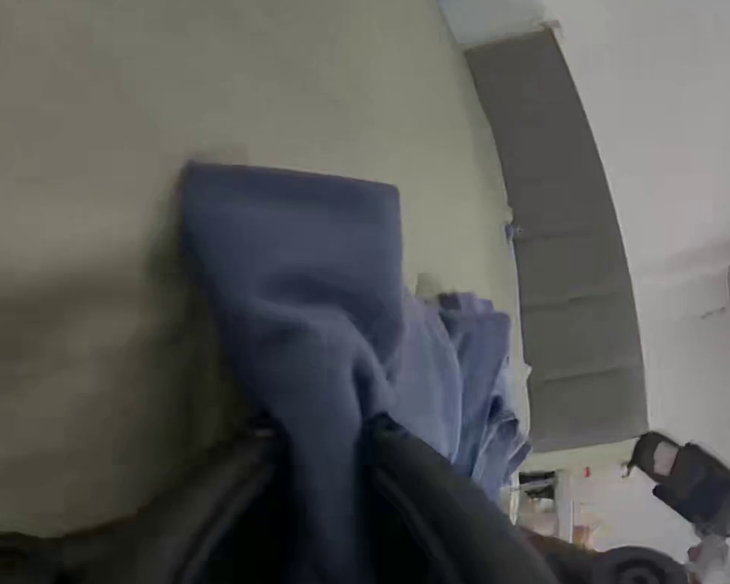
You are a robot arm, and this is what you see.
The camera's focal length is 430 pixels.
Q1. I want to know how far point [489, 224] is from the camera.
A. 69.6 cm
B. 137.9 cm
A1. A

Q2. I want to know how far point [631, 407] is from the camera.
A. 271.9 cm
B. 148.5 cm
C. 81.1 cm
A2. C

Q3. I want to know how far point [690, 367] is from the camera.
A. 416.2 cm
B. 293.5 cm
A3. A

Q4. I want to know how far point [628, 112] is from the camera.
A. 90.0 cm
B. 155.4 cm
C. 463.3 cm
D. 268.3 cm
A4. B

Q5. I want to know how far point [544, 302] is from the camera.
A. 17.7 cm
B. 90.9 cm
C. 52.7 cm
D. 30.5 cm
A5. B

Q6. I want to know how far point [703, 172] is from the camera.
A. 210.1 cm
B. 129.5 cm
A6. A

